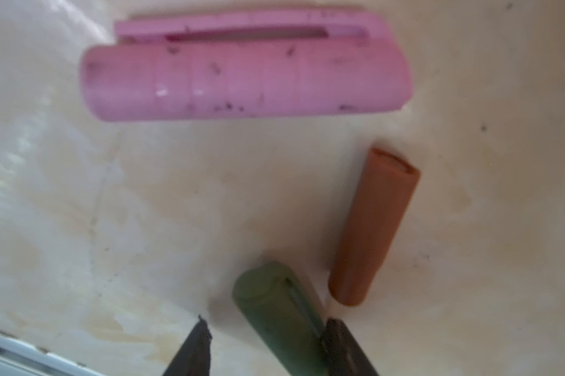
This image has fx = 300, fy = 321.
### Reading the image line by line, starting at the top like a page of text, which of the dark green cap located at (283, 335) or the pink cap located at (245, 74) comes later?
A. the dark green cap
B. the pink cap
A. the dark green cap

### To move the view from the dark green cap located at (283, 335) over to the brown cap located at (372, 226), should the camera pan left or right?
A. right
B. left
A. right

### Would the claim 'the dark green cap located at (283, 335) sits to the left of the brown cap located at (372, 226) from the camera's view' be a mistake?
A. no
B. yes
A. no

